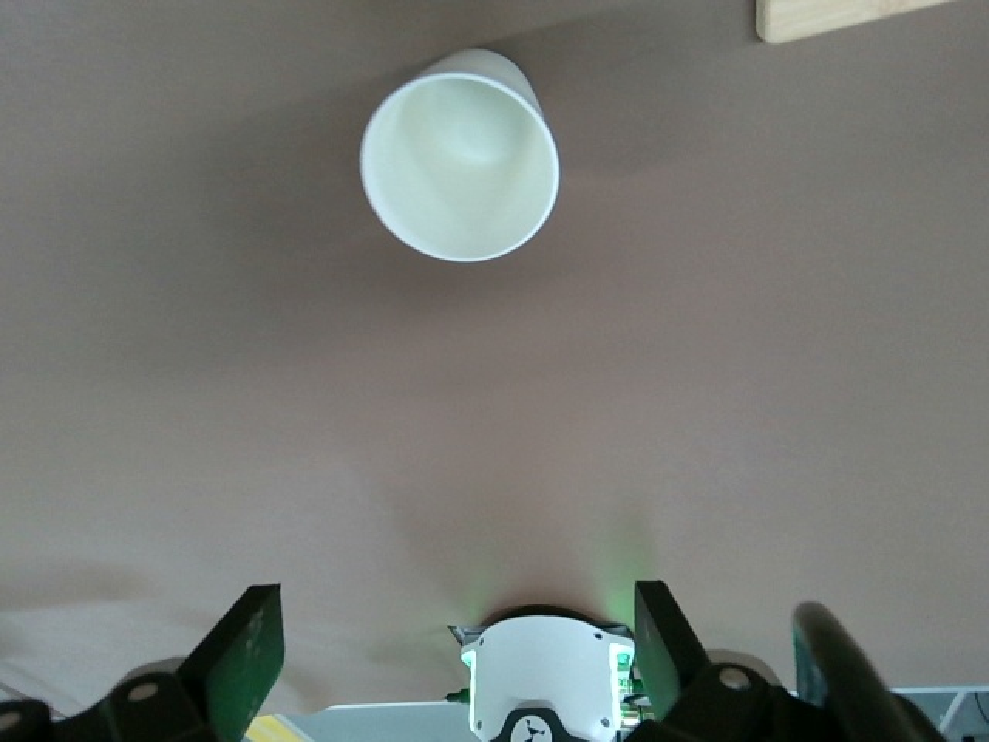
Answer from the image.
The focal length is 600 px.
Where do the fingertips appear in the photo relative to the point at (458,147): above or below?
below
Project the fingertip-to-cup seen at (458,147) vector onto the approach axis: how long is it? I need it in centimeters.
15.2 centimeters
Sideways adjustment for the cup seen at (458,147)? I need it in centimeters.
0.8 centimeters to the left
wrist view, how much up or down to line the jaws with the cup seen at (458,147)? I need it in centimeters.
15.5 centimeters up
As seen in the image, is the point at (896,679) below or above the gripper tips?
below
